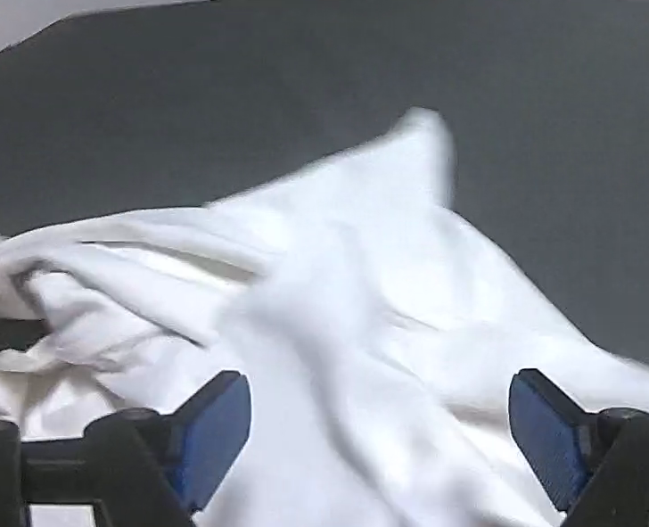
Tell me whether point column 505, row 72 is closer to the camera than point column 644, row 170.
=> Nope.
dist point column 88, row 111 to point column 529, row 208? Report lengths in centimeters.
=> Estimated: 38.8 cm.
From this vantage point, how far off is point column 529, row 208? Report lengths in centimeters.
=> Close to 32.5 cm.
